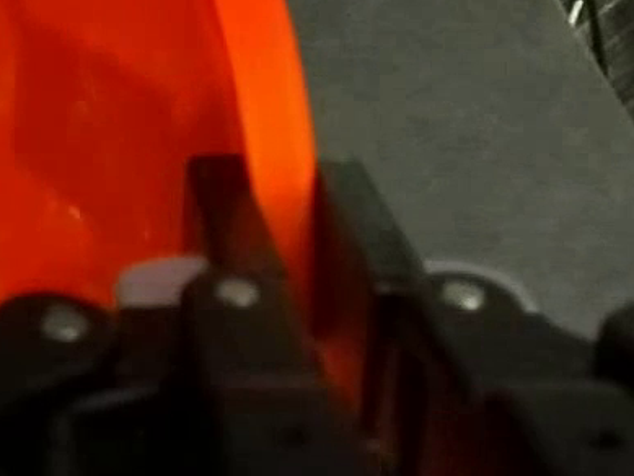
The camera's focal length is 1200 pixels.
Pick the farther one: the spot at (339, 405) or the lid located at (69, 17). The lid located at (69, 17).
distance camera the spot at (523, 359) It's 12.3 cm away.
For this image, determine the depth of the spot at (504, 87). The spot at (504, 87) sits about 50.6 cm away.
Could you estimate how far the spot at (377, 144) is from the camera? The spot at (377, 144) sits about 51.5 cm away.
camera to the spot at (189, 232) distance pls Depth: 15.9 cm.
From the camera's viewpoint, is the spot at (553, 211) closer in than the spot at (427, 416)? Reply YES or NO. NO
What's the straight distance from the lid located at (69, 17) over to the spot at (377, 144)? My estimate is 30.8 cm.
